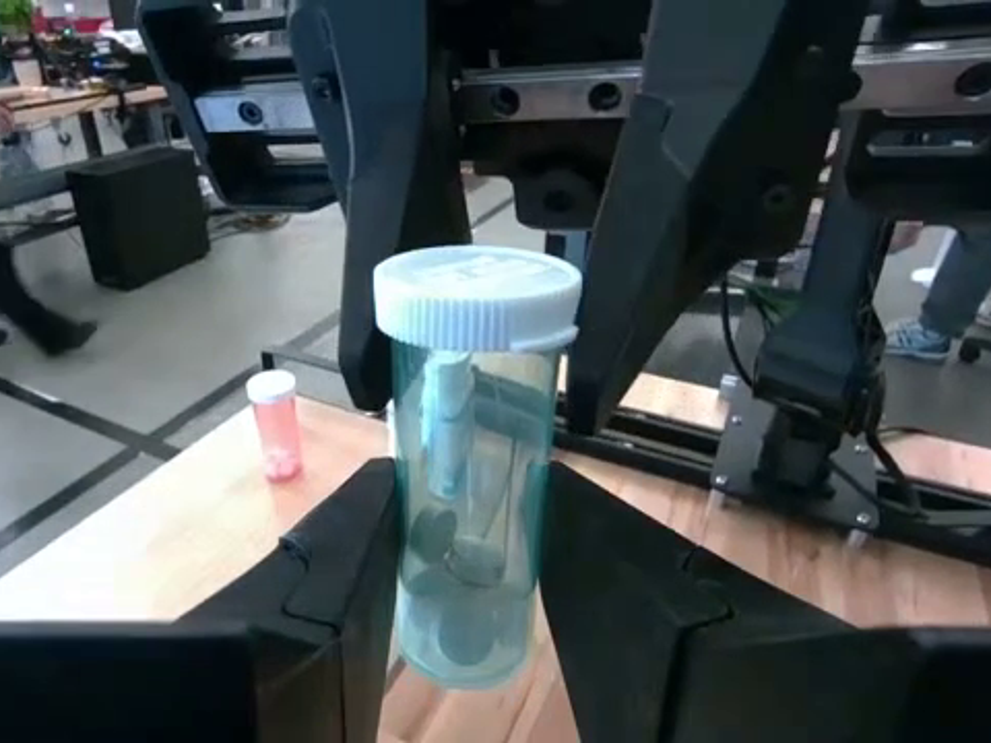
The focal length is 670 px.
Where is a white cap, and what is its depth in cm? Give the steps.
Pixel: (467, 298)
Edges: (374, 295), (578, 301)
Apparent span = sqrt((578 - 374)^2 + (301 - 295)^2) = 204 px
True span: about 2.6 cm
Depth = focal length * true span / apparent span = 670 * 2.6 / 204 = 8.5 cm
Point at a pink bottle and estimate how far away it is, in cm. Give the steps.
Pixel: (271, 389)
Edges: (269, 372), (279, 481)
Apparent span = sqrt((279 - 269)^2 + (481 - 372)^2) = 109 px
True span: about 6.5 cm
Depth = focal length * true span / apparent span = 670 * 6.5 / 109 = 40.0 cm
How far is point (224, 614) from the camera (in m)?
0.061
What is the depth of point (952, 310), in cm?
218.3
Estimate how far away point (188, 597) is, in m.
0.314
